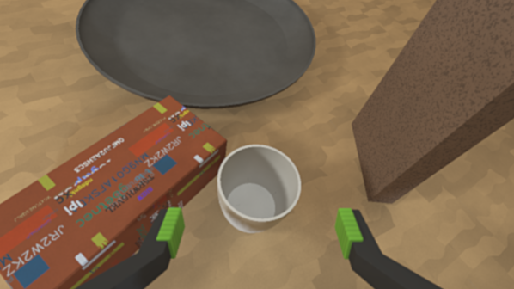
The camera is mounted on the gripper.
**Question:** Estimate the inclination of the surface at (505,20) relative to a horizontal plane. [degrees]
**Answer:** 90 degrees

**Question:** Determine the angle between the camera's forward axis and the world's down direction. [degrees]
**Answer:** 35 degrees

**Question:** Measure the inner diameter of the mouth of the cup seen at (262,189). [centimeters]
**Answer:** 5 cm

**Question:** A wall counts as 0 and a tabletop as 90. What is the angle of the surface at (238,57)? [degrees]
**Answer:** 90 degrees

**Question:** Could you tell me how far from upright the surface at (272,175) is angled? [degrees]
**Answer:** 10 degrees

